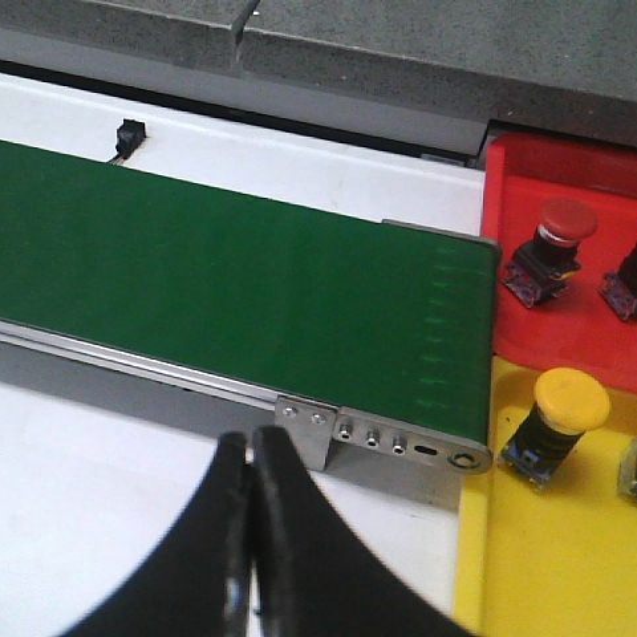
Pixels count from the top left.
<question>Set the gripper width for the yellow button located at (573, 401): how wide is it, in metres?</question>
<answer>0.04 metres.</answer>
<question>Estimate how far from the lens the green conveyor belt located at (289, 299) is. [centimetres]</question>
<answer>39 centimetres.</answer>
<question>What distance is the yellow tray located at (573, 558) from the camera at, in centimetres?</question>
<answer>36 centimetres.</answer>
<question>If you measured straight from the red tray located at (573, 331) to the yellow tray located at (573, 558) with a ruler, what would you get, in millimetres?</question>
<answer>166 millimetres.</answer>
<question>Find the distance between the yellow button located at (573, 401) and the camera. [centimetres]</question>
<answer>34 centimetres.</answer>
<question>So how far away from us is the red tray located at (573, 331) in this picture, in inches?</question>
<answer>18 inches.</answer>
